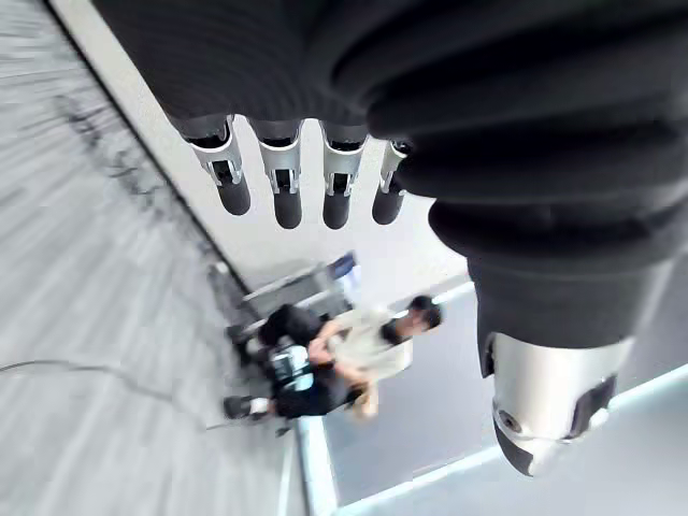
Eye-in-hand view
<question>Camera-to-point at 138,192 range? Tell me briefly.</question>
<answer>About 136.5 centimetres from the camera.</answer>
<question>Camera-to-point at 59,468 range? Tell me briefly.</question>
<answer>About 67.7 centimetres from the camera.</answer>
<question>Camera-to-point at 199,447 range? Tell me briefly.</question>
<answer>About 109.6 centimetres from the camera.</answer>
<question>Camera-to-point at 383,459 range? Tell me briefly.</question>
<answer>About 229.4 centimetres from the camera.</answer>
<question>Camera-to-point at 195,471 range? Tell me briefly.</question>
<answer>About 104.0 centimetres from the camera.</answer>
<question>Camera-to-point at 593,117 range? Tell me briefly.</question>
<answer>About 4.4 centimetres from the camera.</answer>
<question>Looking at this photo, what's the depth of the point at 6,362? Answer in a sentence.</question>
<answer>I'd say 66.1 centimetres.</answer>
